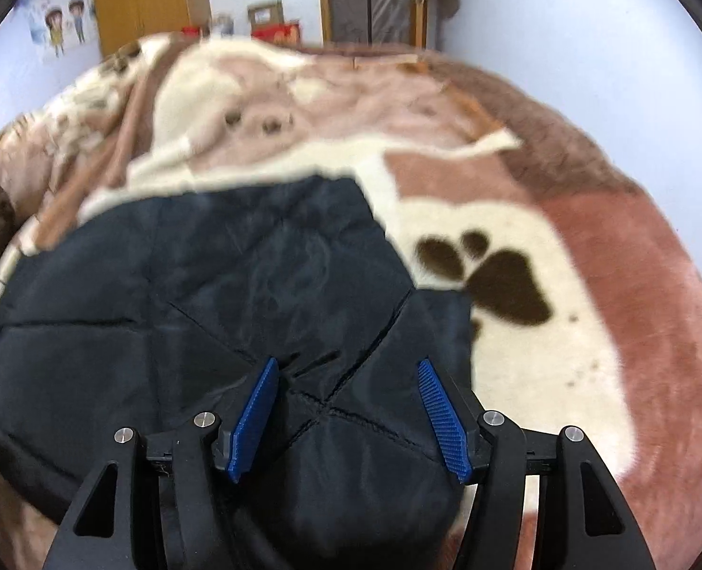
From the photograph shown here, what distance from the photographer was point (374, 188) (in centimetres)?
29.6

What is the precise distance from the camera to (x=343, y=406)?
4.44 inches

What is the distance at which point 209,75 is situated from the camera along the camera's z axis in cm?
41.8

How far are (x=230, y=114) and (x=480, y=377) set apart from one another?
0.526m

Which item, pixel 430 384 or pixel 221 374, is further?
pixel 221 374

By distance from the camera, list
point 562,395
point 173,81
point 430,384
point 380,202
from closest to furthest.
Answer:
point 430,384 < point 562,395 < point 380,202 < point 173,81

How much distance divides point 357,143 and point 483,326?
0.297 meters

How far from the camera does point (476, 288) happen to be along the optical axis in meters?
0.213

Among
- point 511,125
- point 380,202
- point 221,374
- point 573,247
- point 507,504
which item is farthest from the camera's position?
point 511,125

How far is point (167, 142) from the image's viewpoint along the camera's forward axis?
1.357 ft

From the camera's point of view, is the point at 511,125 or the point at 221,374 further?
the point at 511,125

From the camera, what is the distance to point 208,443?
6.3 cm

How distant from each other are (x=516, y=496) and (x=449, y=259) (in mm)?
204

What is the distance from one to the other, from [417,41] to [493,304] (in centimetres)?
207.0

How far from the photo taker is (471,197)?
27.5 cm

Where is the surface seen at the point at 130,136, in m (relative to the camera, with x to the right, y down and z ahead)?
(-0.436, -0.295, 0.398)

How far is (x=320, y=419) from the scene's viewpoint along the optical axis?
110 millimetres

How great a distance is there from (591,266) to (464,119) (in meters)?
0.321

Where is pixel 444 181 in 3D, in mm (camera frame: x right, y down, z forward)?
(102, -113, 294)

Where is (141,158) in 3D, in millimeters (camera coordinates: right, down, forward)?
(-397, -242, 410)

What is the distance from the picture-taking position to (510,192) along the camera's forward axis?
0.269m

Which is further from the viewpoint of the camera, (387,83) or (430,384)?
(387,83)

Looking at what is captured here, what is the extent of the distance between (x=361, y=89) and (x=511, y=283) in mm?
533
